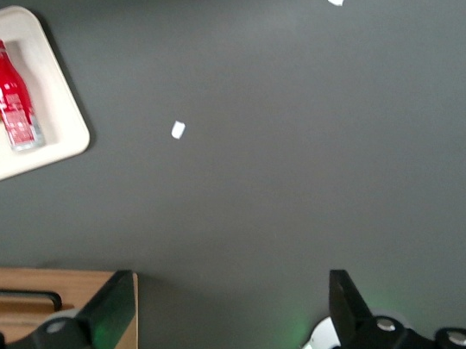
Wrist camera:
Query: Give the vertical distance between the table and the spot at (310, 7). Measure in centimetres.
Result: 0.0
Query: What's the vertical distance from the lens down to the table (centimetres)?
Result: 64.0
